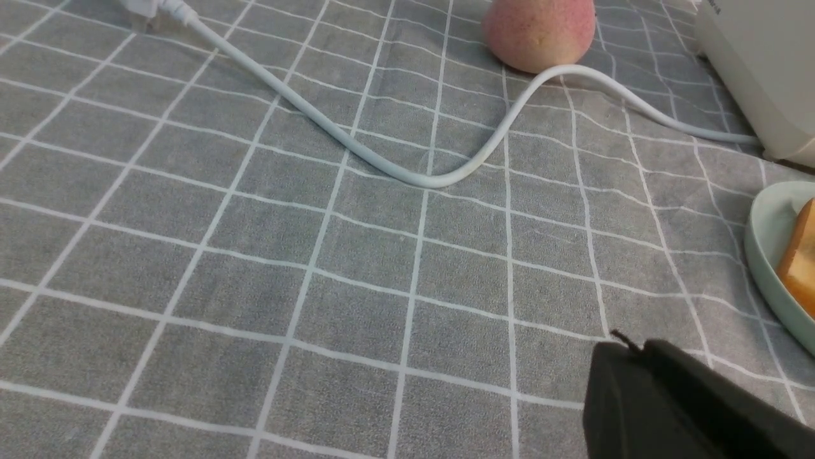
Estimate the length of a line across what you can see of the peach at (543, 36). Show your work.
True size ≈ 7.6 cm
Edge pixels: (484, 36), (593, 36)
Size in the image = 593 - 484 = 109 px
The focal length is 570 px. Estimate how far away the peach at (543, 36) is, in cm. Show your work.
Distance from the camera = focal length · true size / size in the image = 570 · 7.6 / 109 = 39.7 cm
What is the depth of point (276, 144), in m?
0.300
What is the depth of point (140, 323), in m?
0.207
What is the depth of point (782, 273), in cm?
31.2
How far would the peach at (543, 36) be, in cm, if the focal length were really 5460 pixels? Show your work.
Distance from the camera = focal length · true size / size in the image = 5460 · 7.6 / 109 = 380.7 cm
